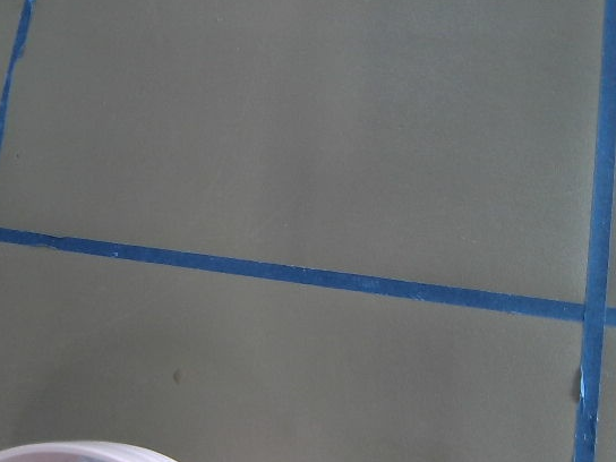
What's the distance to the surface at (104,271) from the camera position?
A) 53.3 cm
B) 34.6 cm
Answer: B
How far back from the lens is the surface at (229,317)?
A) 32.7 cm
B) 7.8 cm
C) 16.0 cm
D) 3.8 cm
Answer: A
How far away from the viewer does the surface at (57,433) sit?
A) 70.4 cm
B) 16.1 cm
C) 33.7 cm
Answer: C
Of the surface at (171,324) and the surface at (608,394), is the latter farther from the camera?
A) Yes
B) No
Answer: B
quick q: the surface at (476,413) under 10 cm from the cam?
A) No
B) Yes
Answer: A
